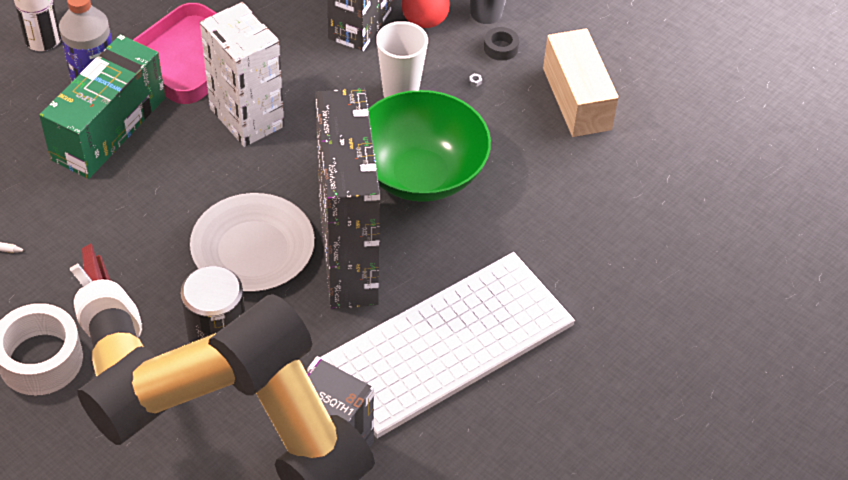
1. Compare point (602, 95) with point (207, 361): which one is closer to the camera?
Point (207, 361)
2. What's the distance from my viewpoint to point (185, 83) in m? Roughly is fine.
2.2 m
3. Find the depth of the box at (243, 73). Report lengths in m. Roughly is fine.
2.0 m
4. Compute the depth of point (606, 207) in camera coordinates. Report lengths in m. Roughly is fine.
2.0 m
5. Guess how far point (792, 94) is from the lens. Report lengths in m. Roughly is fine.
2.2 m
